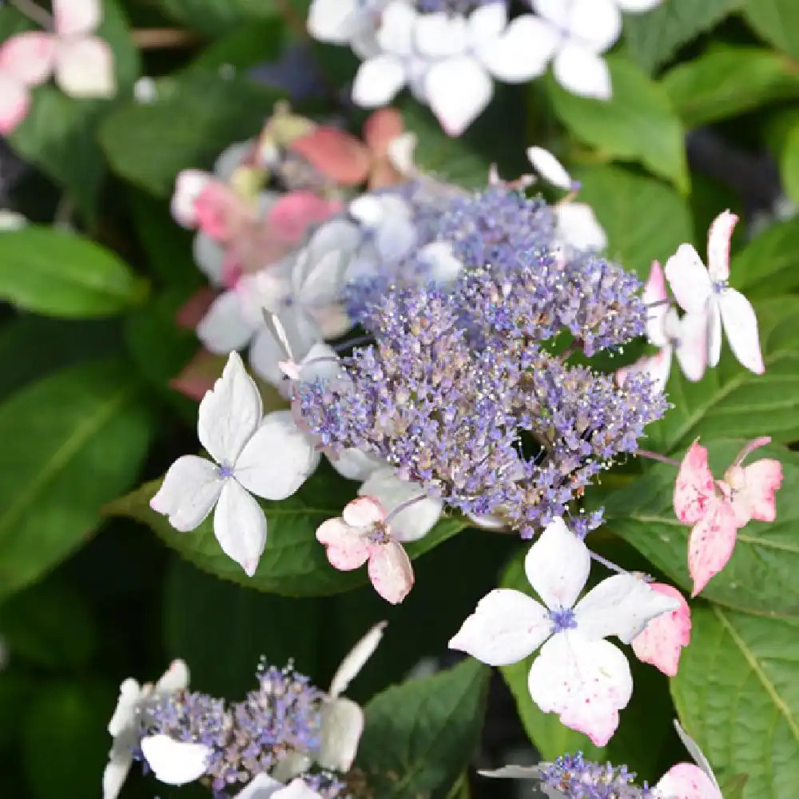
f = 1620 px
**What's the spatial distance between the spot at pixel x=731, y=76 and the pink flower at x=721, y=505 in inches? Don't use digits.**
seven inches

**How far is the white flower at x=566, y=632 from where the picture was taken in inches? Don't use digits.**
eleven inches

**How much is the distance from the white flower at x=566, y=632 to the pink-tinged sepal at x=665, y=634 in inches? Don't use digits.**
one inch

